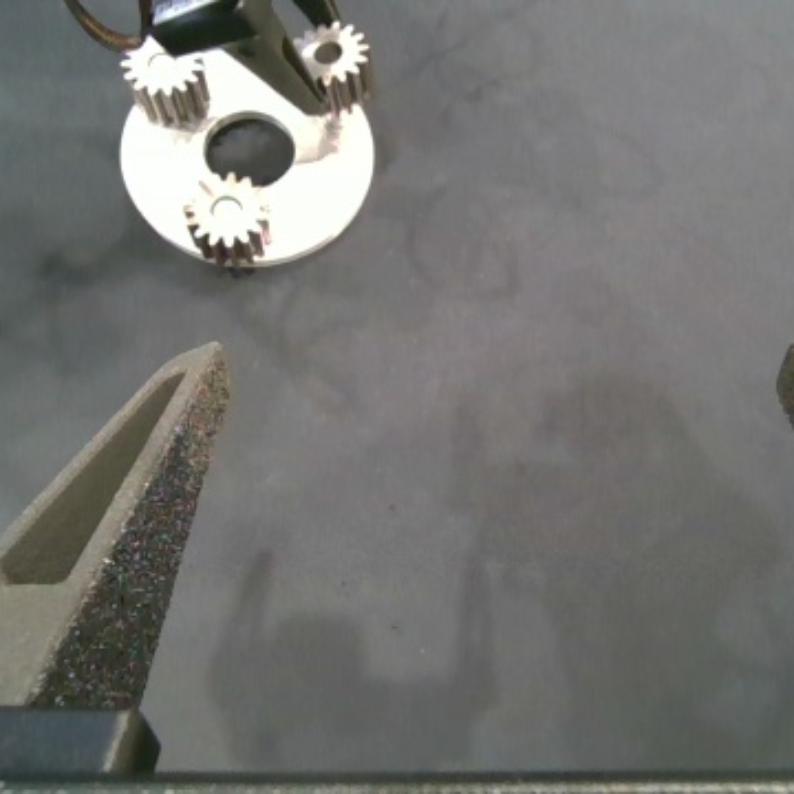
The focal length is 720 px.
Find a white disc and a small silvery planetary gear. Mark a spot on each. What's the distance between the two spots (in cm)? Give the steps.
White disc: pixel (318, 195), depth: about 39.6 cm
Small silvery planetary gear: pixel (166, 78), depth: about 37.7 cm
Offset in the image plane: about 9.6 cm
Depth offset = 39.6 - 37.7 = 1.9 cm
Distance = sqrt(offset in the image plane^2 + depth offset^2) = sqrt(9.6^2 + 1.9^2) = 9.8 cm
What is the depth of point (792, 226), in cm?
43.9
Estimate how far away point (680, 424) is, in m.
0.394
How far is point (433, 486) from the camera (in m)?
0.369
